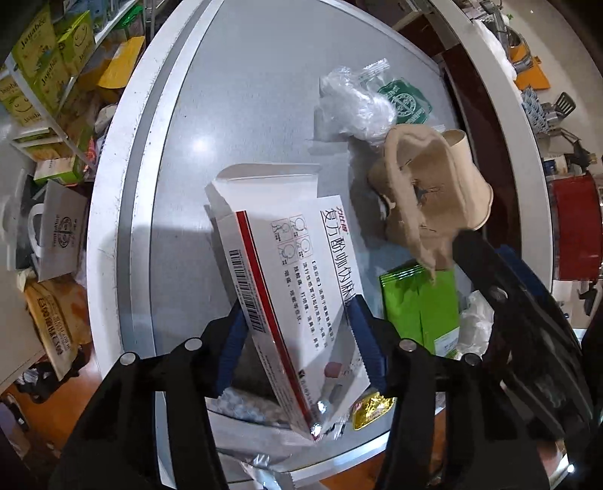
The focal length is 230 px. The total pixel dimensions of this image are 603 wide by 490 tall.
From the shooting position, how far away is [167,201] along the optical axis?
10.4 cm

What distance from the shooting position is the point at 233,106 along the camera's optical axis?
0.119 meters

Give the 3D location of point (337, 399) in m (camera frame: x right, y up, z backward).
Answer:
(0.021, -0.085, -0.106)

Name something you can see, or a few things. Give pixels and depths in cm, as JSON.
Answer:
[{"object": "tan cup", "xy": [473, 182], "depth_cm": 16.9}, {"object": "white medicine box", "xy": [294, 271], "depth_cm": 10.5}, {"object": "gold wrapper", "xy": [371, 409], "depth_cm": 14.0}, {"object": "green-printed wrapper", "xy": [407, 100], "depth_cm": 14.5}, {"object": "silver blister sheet", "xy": [249, 411], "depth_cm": 10.5}, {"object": "grey table", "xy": [245, 94], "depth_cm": 12.2}]

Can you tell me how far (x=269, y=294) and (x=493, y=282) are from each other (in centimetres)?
9.9

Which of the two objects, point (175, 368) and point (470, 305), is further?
point (470, 305)

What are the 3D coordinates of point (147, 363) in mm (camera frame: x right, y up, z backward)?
(-59, -45, -67)

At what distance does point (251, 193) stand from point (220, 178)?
0.059 ft

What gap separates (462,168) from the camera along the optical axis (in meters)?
0.161

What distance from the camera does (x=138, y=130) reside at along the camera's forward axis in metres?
0.084

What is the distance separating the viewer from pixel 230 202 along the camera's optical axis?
0.315 ft

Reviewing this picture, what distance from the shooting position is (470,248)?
84 mm

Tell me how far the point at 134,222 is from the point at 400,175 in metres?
0.146

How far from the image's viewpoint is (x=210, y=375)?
6.4cm

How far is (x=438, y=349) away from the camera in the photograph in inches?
6.50

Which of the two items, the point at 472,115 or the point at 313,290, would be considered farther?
the point at 472,115

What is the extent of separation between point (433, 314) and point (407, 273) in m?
0.049

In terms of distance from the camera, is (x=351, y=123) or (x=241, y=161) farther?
(x=351, y=123)
